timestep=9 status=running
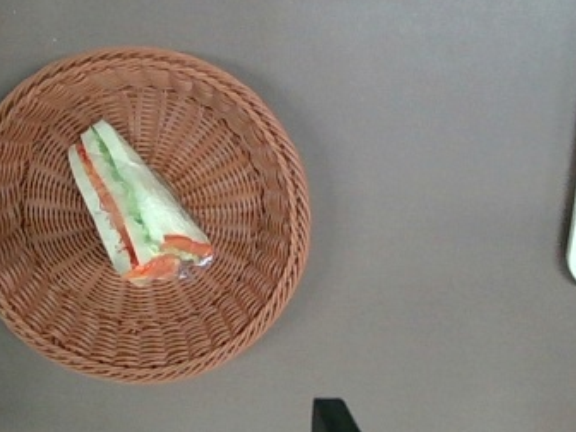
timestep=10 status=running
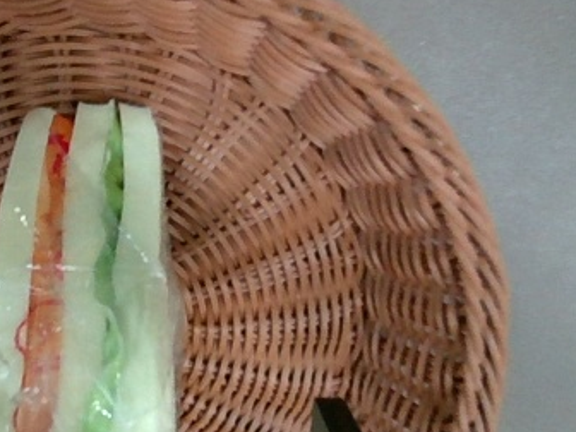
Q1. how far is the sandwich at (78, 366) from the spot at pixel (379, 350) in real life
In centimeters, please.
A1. Approximately 12.8 centimeters.

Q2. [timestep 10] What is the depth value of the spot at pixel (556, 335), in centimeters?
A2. The spot at pixel (556, 335) sits about 29.9 centimeters away.

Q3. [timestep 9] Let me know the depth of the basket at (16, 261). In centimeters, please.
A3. Approximately 57.2 centimeters.

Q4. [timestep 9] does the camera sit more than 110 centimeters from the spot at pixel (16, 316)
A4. no

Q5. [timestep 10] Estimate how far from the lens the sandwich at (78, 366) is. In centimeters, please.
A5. The depth is 17.9 centimeters.

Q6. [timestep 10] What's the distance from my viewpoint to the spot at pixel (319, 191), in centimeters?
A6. That's 25.0 centimeters.

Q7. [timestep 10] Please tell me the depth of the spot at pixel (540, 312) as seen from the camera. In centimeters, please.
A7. 29.4 centimeters.

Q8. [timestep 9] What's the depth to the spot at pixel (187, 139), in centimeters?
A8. The depth is 57.3 centimeters.

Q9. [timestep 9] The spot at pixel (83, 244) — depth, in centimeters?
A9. The spot at pixel (83, 244) sits about 59.0 centimeters away.

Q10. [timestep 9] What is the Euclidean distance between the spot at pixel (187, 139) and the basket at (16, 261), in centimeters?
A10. Straight line: 18.6 centimeters.

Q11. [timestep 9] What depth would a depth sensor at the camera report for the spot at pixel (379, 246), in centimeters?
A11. I'd estimate 63.2 centimeters.

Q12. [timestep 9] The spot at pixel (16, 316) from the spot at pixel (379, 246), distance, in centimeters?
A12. 33.1 centimeters

